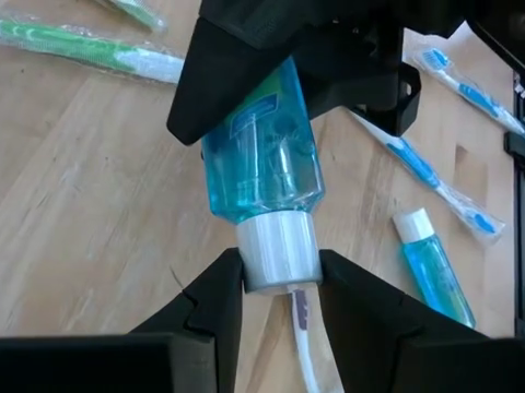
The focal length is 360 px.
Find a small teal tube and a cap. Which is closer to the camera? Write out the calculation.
Small teal tube: at (423, 250), depth ~ 24.1 cm
Cap: at (278, 245), depth ~ 9.5 cm
Compare the depths: 9.5 < 24.1
Closer to the camera: cap
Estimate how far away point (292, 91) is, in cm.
11.3
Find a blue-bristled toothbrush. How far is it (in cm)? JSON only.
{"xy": [487, 227], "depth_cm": 28.8}
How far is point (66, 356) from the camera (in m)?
0.036
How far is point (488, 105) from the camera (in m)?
0.358
